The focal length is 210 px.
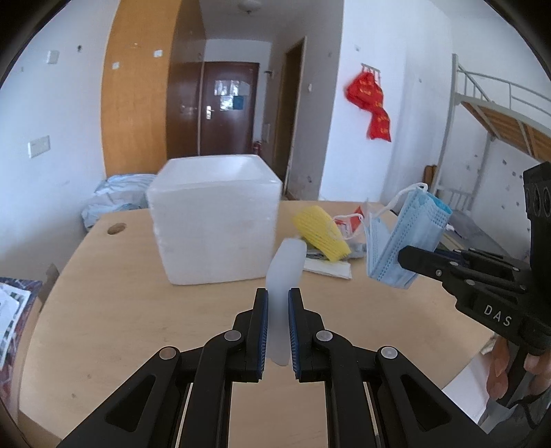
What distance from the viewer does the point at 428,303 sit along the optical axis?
0.31 metres

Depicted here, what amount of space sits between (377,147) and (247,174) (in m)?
1.77

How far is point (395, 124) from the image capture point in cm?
150.5

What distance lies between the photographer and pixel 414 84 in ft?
4.19

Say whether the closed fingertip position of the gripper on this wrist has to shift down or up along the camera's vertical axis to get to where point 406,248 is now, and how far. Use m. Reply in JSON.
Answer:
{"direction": "up", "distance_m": 0.028}

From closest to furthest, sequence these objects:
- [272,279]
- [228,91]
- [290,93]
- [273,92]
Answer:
1. [272,279]
2. [290,93]
3. [273,92]
4. [228,91]

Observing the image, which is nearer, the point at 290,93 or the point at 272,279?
the point at 272,279

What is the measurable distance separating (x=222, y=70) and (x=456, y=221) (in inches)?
158.04

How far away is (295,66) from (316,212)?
279.7 centimetres

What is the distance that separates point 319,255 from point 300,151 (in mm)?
1920

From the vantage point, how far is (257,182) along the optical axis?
24.6 centimetres

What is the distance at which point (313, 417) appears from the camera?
162mm

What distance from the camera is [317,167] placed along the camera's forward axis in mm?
1734

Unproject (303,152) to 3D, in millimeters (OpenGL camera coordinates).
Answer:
(269, 860, -1975)

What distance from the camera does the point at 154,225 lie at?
0.24m

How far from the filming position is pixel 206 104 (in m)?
3.07

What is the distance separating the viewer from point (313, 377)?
62 mm

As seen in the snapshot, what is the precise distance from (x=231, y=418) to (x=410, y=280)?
21.6 cm

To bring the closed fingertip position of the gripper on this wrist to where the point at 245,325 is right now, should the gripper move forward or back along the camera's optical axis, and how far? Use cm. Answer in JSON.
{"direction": "back", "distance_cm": 4.5}

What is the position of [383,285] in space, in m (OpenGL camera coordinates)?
(0.193, -0.084, -0.344)

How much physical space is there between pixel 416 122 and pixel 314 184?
128.2 centimetres

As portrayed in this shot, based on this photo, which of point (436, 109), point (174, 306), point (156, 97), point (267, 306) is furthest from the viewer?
point (436, 109)

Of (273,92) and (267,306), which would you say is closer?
(267,306)

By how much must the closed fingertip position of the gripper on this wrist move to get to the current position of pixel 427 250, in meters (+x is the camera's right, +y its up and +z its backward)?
(0.114, 0.027, 0.000)

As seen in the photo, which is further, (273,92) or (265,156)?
(265,156)

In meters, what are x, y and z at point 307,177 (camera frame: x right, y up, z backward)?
(0.293, 0.585, -1.940)

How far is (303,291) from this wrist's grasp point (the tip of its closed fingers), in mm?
202
